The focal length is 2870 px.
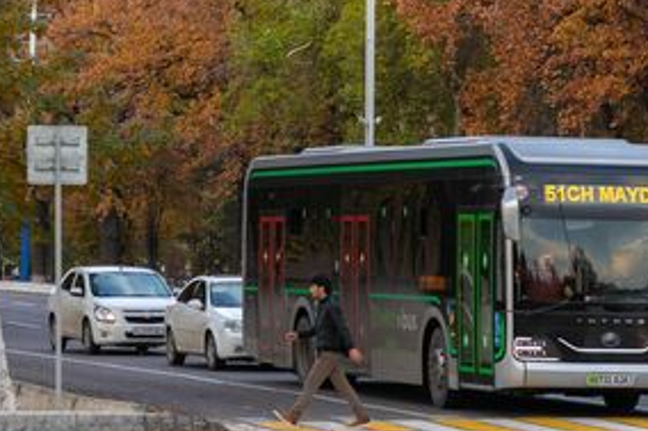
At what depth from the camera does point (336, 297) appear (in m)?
37.6

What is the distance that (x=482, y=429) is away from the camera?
30.8 meters

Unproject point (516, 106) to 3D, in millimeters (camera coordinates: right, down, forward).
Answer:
(3804, -2163, 56621)

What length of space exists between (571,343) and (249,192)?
373 inches

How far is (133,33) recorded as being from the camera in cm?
7337

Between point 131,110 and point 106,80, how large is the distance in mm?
36112

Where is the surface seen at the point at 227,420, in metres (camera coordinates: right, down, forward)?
(-1.09, 2.31, 32.37)

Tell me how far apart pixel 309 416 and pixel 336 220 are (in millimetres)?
4880

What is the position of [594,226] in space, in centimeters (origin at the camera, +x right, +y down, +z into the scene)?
(310, 13, 3291)

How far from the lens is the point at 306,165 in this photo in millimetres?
38850

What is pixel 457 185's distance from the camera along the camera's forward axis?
112 ft

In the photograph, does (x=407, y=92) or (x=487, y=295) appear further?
(x=407, y=92)

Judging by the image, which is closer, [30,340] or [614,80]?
[614,80]

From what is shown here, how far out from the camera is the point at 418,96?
65658 mm

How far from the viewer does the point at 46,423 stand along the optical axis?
90.4 feet

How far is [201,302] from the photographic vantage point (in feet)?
160

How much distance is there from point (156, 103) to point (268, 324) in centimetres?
3257

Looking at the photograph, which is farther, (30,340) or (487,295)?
(30,340)

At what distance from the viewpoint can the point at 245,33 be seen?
227 feet

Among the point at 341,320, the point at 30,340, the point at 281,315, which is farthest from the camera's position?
the point at 30,340

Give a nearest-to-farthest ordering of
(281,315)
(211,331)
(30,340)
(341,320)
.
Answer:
(341,320)
(281,315)
(211,331)
(30,340)

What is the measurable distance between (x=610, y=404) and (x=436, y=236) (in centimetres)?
312

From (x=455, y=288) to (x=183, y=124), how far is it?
38.7 m
